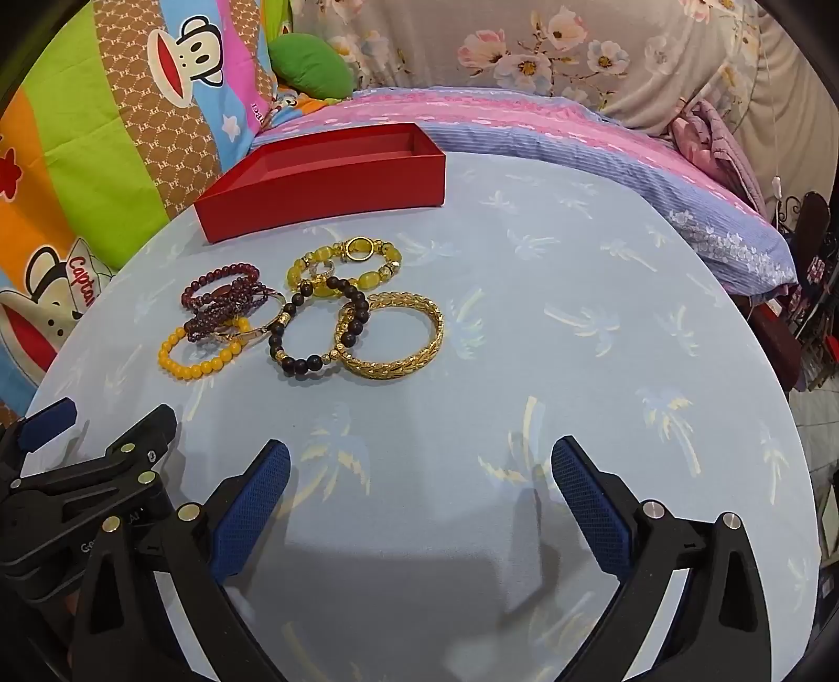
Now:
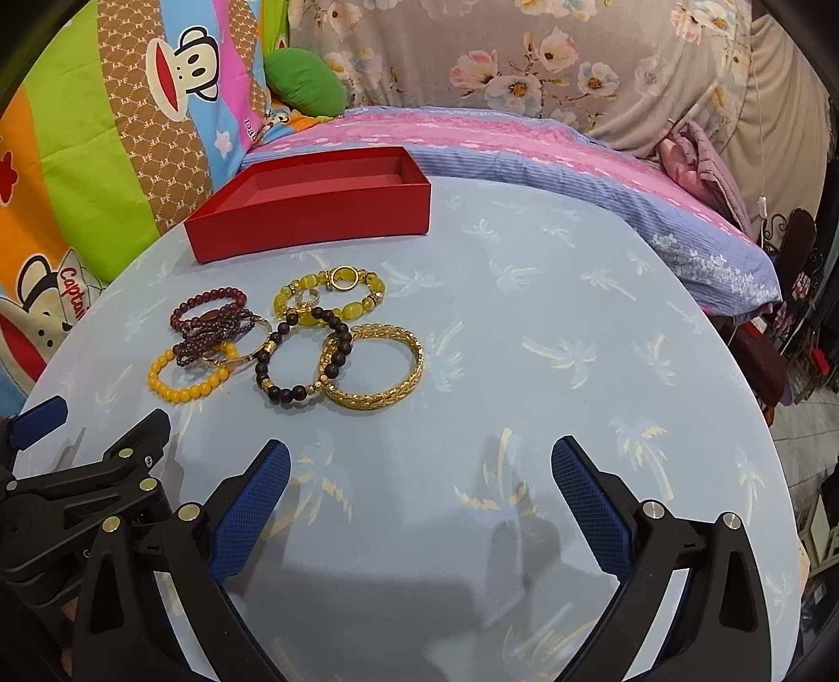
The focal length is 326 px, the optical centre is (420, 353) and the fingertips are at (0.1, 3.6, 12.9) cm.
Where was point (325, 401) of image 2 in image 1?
[342, 371]
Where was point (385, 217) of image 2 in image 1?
[399, 189]
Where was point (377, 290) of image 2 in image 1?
[394, 259]
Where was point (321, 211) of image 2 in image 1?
[334, 184]
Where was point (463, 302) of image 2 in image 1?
[482, 271]
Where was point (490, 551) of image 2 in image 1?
[515, 526]
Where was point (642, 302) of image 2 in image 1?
[662, 274]
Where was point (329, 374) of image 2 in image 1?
[345, 342]
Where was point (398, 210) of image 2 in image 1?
[413, 181]
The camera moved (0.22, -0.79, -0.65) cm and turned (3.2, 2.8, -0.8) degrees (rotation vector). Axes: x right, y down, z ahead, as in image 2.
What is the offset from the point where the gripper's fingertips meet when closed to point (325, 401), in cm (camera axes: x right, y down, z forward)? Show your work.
Match in image 1: (342, 371)
Lens distortion: too large to triangulate
Depth ≈ 16.4 cm
Right of the camera ≈ -5.0 cm
Down from the camera ≈ 2.5 cm
Offset = (right, down, depth) - fingertips = (-5.0, 2.5, 16.4) - (0.1, 3.6, 12.9) = (-5.1, -1.1, 3.5) cm
Between the fingers? no
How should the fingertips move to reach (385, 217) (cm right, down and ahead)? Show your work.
Match in image 1: (399, 189)
Lens distortion: small
Corrected for the turn = (399, 189) rotated by (-3.2, -2.8, 0.8) degrees = (386, 210)
Disparity in y = 210 - 217 = -7 px, too small to triangulate
Depth ≈ 27.6 cm
Right of the camera ≈ -3.2 cm
Down from the camera ≈ -12.3 cm
Offset = (right, down, depth) - fingertips = (-3.2, -12.3, 27.6) - (0.1, 3.6, 12.9) = (-3.3, -15.9, 14.7) cm
Between the fingers? no
